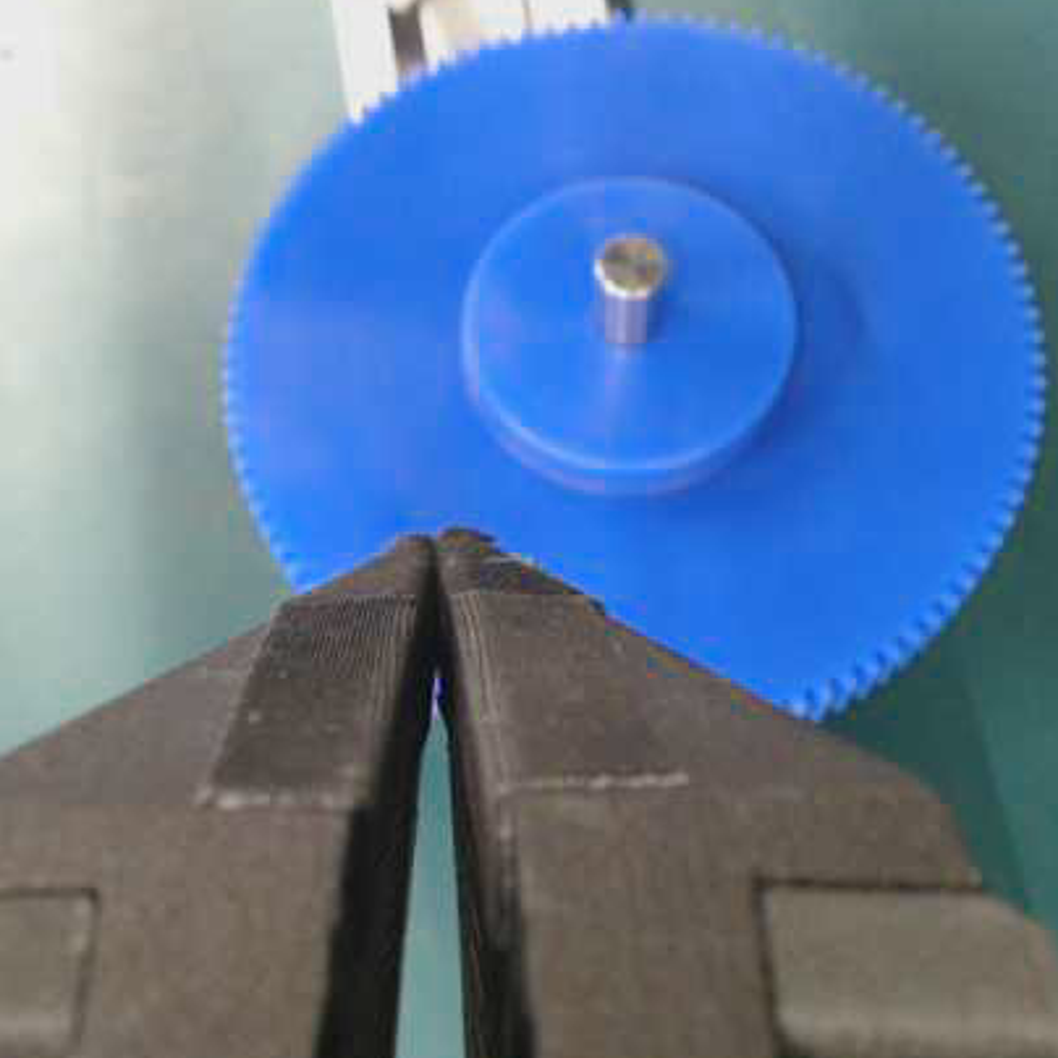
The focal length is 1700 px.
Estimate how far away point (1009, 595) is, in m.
0.336
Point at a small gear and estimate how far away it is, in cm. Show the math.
Position in the image: (645, 302)
Endpoints: (256, 242), (1038, 439)
Apparent size = √((1038 - 256)² + (439 - 242)²) = 806 px
Actual size ≈ 14.4 cm
Depth = focal length · actual size / apparent size = 1700 · 14.4 / 806 = 30.4 cm
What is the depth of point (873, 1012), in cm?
7.1
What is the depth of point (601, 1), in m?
0.377
